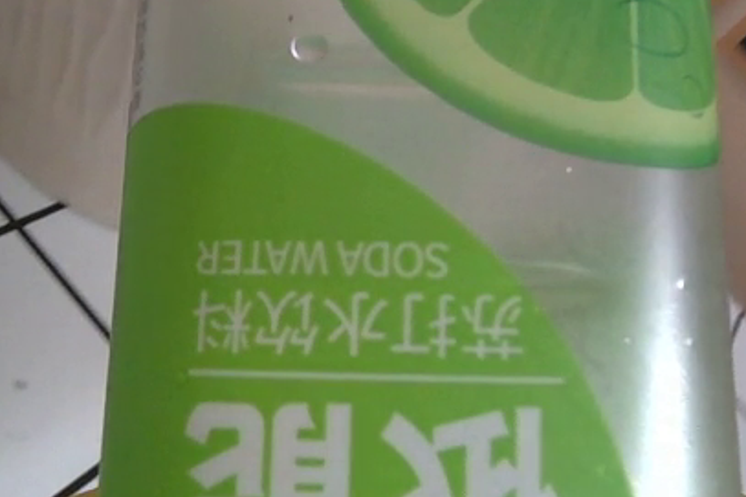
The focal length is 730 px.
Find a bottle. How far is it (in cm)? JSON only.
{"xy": [422, 441], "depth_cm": 5.5}
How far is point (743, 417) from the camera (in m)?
0.48
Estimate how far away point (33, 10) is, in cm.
24.0
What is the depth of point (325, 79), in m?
0.06
